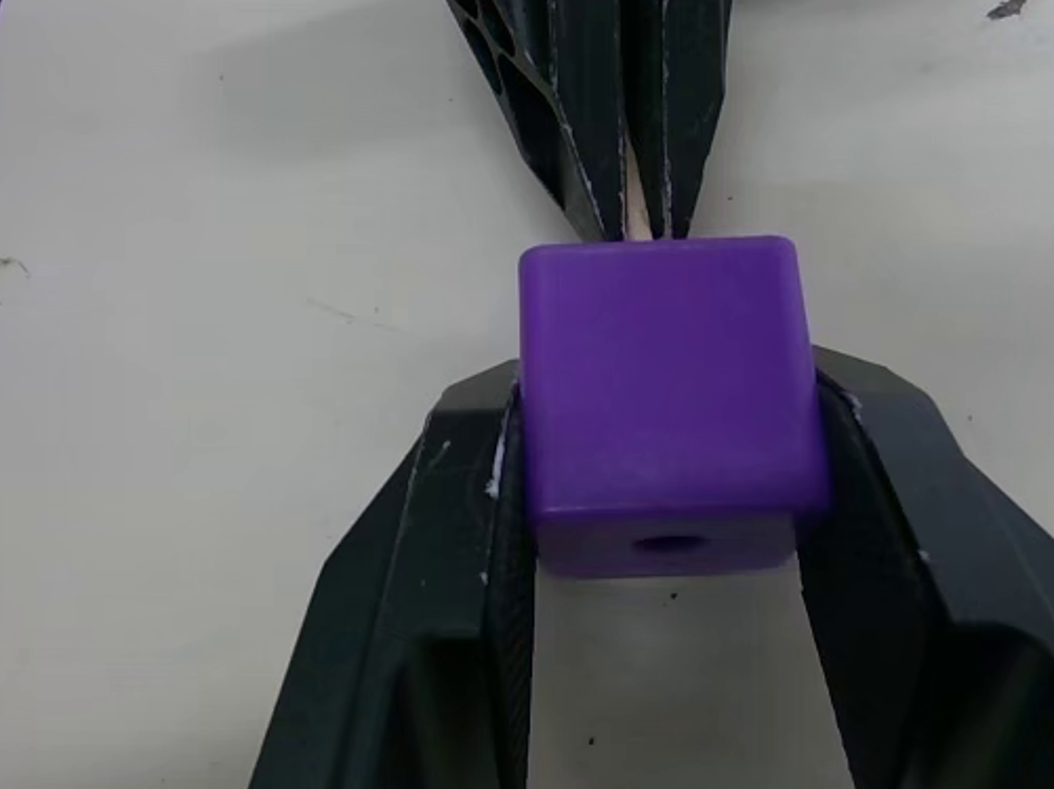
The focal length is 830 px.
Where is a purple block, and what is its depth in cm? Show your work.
Position in the image: (667, 365)
Edge pixels: (663, 242), (682, 572)
Apparent size = sqrt((682 - 663)^2 + (572 - 242)^2) = 331 px
Physical size ≈ 3.4 cm
Distance = focal length * physical size / apparent size = 830 * 3.4 / 331 = 8.5 cm
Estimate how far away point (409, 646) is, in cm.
5.7
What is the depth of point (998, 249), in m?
0.110
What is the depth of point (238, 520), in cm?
9.7
